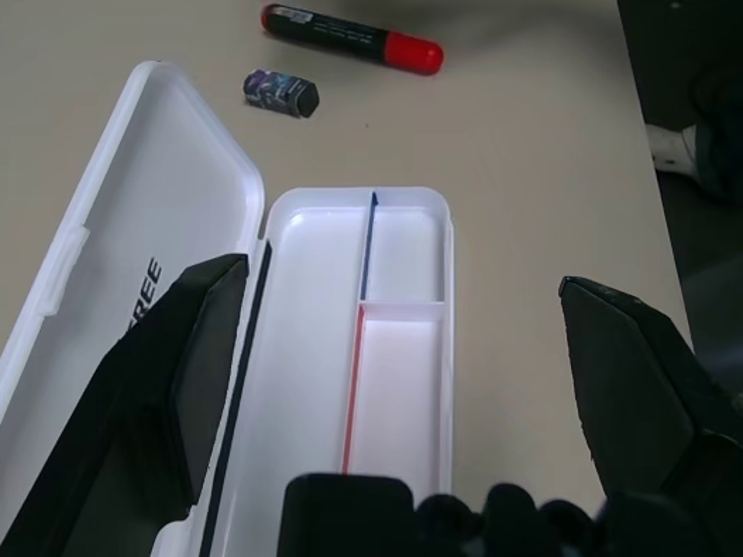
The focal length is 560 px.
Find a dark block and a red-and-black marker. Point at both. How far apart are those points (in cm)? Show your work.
Dark block: at (281, 95), depth ≈ 31.2 cm
Red-and-black marker: at (351, 38), depth ≈ 32.9 cm
Gap in the image plane ≈ 5.5 cm
Depth gap = 32.9 - 31.2 = 1.7 cm
Straight-line distance = sqrt(gap in the image plane^2 + depth gap^2) = sqrt(5.5^2 + 1.7^2) = 5.8 cm
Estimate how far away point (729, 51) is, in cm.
133.8
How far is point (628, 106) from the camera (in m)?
0.286
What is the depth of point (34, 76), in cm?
37.8
